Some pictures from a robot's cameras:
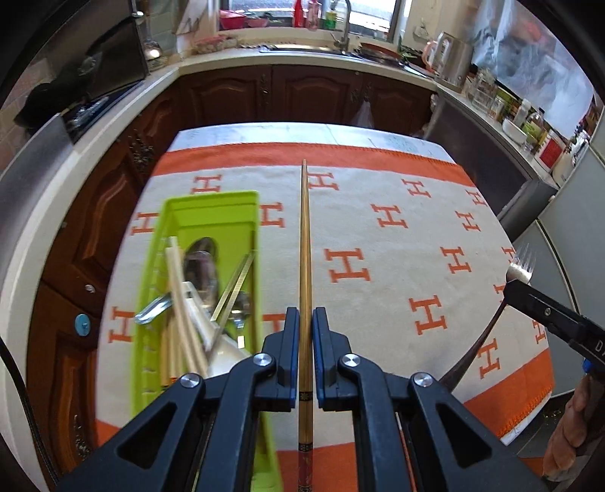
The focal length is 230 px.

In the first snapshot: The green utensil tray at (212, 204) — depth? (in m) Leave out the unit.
0.259
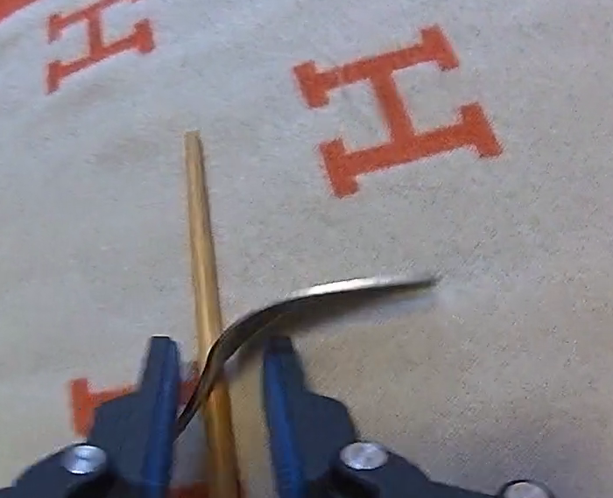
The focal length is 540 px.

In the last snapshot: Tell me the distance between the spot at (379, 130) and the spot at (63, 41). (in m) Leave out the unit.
0.130
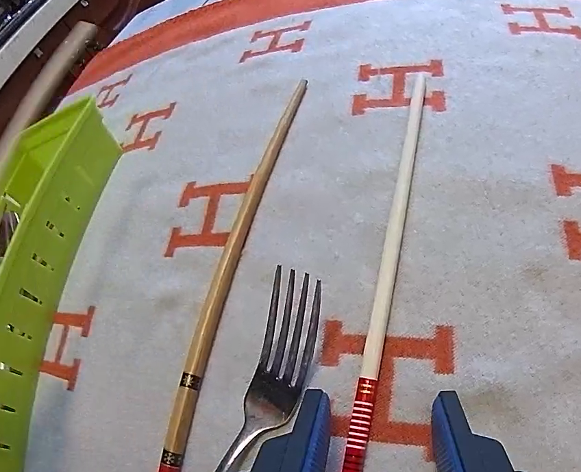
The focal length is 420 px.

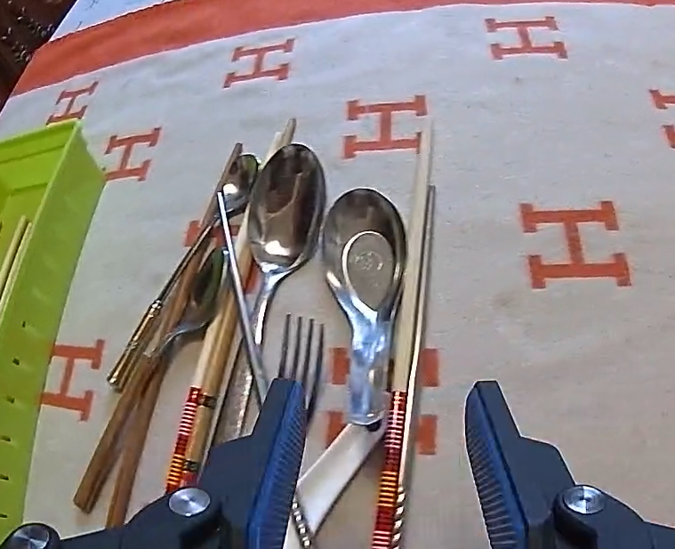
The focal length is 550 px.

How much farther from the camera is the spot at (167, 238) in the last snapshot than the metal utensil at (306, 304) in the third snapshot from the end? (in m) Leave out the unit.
0.165
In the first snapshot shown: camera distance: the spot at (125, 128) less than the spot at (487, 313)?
No
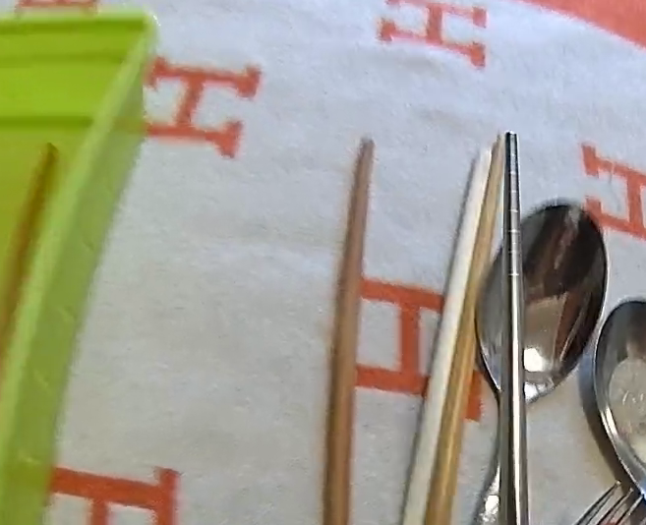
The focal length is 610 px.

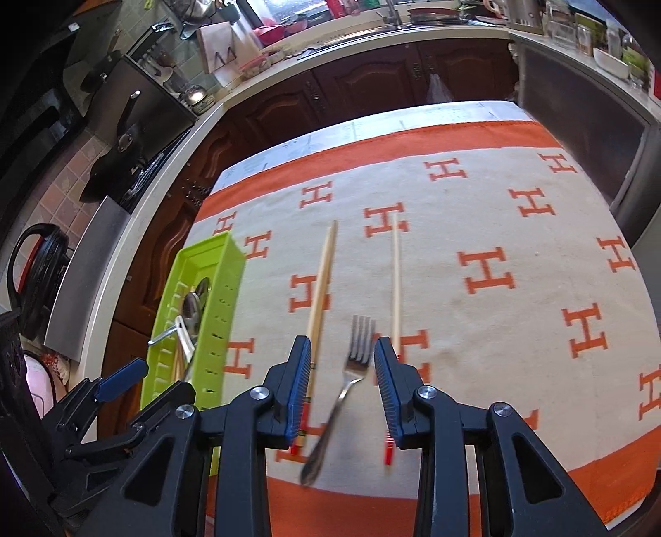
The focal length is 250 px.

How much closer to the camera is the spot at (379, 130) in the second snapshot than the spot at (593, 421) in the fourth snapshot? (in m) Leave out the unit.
0.054
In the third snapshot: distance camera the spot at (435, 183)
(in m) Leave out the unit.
0.162
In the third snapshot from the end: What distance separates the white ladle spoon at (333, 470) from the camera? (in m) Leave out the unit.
0.212
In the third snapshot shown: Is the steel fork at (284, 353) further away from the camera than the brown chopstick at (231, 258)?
No
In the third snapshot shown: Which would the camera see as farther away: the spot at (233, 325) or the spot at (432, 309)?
spot at (233, 325)
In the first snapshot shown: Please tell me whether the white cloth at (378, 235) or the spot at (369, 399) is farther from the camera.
white cloth at (378, 235)
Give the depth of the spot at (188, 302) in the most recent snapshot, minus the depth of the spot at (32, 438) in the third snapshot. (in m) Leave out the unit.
0.103
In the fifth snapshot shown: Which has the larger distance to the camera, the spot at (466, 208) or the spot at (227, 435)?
spot at (466, 208)
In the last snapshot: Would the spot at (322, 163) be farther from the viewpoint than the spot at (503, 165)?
Yes
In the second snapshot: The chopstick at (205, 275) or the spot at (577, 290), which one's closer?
spot at (577, 290)
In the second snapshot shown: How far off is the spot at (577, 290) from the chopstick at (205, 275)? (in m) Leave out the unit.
0.095
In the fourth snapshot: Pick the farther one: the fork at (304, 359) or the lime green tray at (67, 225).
lime green tray
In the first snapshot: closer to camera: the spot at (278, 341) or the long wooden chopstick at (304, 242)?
spot at (278, 341)
